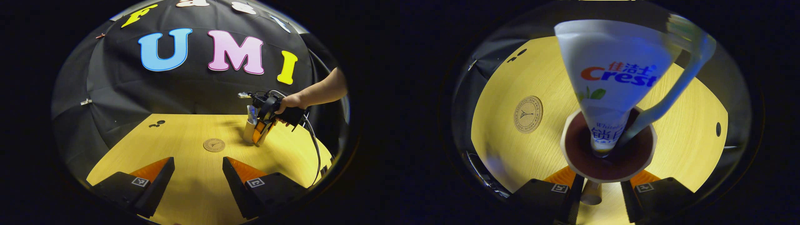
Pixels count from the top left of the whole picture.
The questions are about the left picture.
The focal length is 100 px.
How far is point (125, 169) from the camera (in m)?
0.217
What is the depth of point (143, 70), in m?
0.473
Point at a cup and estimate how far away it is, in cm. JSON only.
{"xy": [248, 133], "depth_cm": 36.4}
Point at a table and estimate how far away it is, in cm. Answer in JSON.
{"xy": [187, 131], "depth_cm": 47.2}
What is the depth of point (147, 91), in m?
0.556
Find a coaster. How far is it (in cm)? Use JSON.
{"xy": [214, 145], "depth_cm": 36.8}
